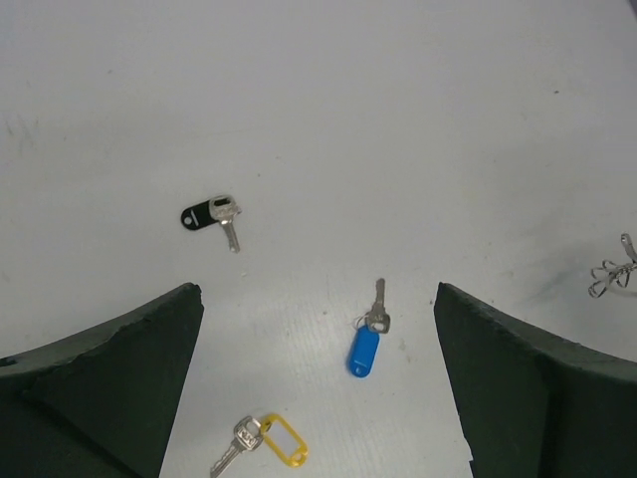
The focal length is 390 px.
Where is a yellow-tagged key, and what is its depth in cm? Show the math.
Location: (282, 438)
Opposite edges: (272, 450), (294, 431)
Apparent span = sqrt((294 - 272)^2 + (450 - 431)^2) = 29 px
Actual span ≈ 2.3 cm
Distance = focal length * actual span / apparent span = 390 * 2.3 / 29 = 30.9 cm
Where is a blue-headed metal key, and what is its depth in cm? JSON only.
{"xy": [376, 319], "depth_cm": 37.0}
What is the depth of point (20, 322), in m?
0.30
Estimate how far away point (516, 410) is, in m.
0.09
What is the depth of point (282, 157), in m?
0.39
